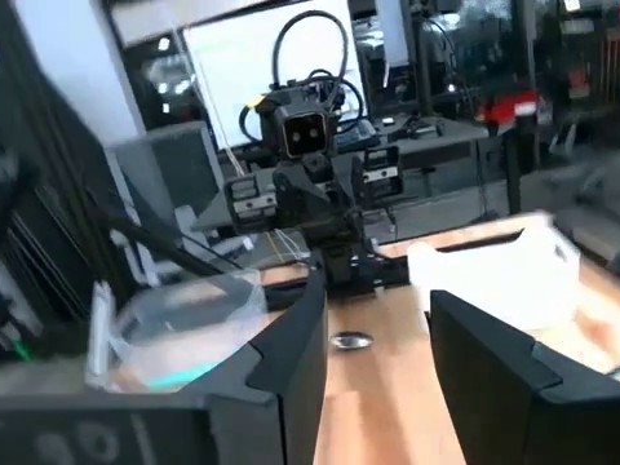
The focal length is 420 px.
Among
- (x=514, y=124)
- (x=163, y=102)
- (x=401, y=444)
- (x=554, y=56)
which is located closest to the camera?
(x=401, y=444)

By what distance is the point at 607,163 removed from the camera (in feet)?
9.393

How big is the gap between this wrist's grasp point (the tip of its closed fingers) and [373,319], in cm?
50.1

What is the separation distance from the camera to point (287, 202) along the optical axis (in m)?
0.418

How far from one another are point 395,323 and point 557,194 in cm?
309.1

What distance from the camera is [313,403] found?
0.083m

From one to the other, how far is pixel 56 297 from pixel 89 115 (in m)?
1.380

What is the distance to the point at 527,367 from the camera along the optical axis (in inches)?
2.45

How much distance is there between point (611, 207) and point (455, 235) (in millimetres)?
2525

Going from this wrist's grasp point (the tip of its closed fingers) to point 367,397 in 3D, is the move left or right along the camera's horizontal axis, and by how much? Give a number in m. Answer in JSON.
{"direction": "right", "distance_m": 0.044}

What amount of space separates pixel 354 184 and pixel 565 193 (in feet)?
10.633

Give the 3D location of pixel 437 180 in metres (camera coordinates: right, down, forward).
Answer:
(1.101, -0.450, 3.528)

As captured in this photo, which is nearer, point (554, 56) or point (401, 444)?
point (401, 444)

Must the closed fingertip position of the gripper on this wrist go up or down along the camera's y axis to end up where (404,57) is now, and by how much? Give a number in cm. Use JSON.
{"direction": "up", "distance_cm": 52.6}

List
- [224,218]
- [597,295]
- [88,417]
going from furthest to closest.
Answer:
[224,218], [597,295], [88,417]

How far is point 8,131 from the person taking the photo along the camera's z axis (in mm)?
2641

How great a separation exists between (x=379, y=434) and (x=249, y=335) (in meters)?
0.240

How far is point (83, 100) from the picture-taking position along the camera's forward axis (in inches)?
125.82

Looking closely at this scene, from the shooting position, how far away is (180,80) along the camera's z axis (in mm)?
3400

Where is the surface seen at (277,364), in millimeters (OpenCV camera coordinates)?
(-5, 21, 67)

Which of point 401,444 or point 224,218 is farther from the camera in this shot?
point 224,218

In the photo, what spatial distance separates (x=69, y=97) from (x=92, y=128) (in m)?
0.252

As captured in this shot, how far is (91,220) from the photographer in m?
0.651

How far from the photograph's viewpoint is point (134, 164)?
1992 millimetres

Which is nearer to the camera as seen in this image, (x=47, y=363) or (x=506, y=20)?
(x=47, y=363)

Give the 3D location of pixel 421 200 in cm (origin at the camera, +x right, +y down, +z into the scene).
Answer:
(98.1, -27.6, 358.8)

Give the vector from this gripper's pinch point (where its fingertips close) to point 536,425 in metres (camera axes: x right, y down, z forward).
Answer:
(0.012, 0.008, -0.053)
